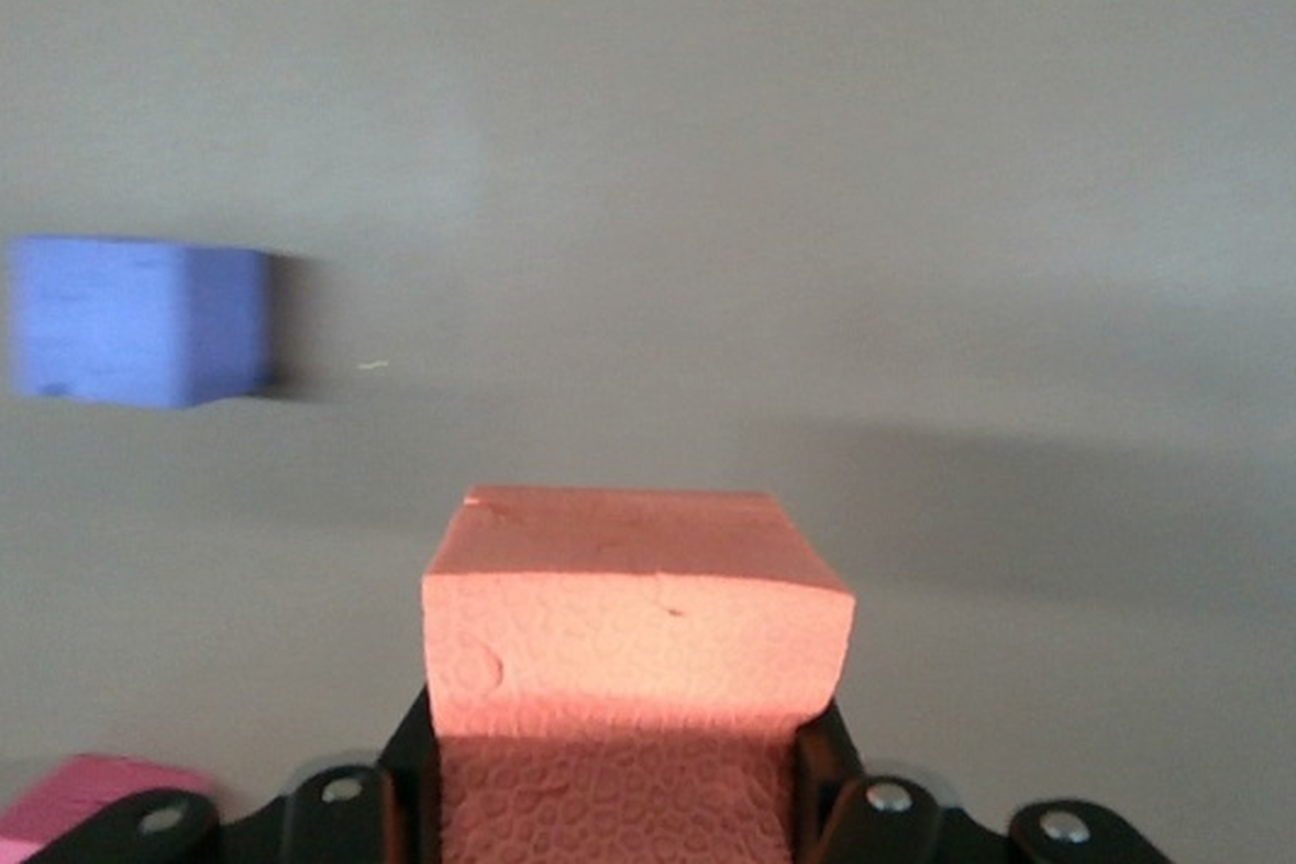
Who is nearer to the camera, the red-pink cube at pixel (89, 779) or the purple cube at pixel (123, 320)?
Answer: It's the purple cube.
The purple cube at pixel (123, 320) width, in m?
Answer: Maybe 0.06 metres.
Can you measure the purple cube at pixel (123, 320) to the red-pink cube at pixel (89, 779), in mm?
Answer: Approximately 215 millimetres.
